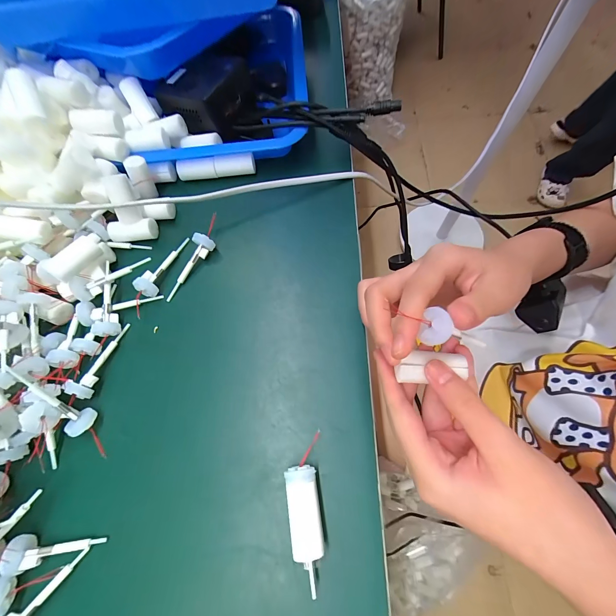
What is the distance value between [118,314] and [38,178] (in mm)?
149

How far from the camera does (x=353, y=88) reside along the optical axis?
4.684 ft

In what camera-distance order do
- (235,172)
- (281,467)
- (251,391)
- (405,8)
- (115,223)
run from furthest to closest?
1. (405,8)
2. (235,172)
3. (115,223)
4. (251,391)
5. (281,467)

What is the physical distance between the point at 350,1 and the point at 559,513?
6.178 ft

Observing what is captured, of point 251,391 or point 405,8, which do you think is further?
point 405,8

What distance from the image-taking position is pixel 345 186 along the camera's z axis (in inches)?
11.97

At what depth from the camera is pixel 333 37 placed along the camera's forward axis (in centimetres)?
51.4

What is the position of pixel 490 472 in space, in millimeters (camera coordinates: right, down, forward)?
(91, 82, 145)

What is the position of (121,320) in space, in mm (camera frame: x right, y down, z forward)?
(-164, 11, 255)

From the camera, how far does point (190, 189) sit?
31.6 cm

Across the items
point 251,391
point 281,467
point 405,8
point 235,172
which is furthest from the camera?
point 405,8

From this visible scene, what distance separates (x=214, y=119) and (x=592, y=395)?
0.436m

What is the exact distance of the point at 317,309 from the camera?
0.835 feet

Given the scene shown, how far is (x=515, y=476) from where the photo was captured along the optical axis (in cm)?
13.5

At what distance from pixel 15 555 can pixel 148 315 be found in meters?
0.173

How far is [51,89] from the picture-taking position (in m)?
0.254

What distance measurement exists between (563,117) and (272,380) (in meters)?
1.812

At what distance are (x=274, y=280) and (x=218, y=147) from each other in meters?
0.145

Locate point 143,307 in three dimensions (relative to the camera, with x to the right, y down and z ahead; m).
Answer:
(-0.148, 0.000, 0.259)

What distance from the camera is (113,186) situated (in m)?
0.260

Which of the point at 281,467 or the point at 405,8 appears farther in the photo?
the point at 405,8

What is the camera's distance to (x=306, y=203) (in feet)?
1.009
